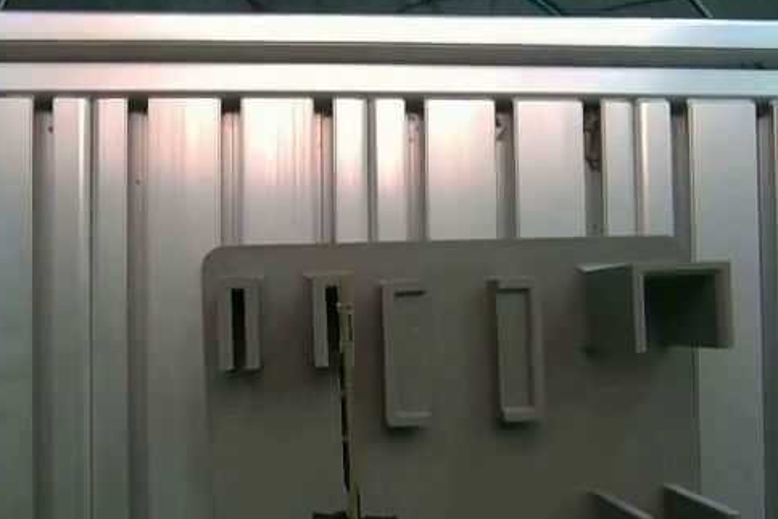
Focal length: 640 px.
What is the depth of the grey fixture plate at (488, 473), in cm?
27.4
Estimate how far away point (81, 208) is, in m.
0.271
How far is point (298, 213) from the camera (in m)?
0.275
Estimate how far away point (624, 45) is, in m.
0.282
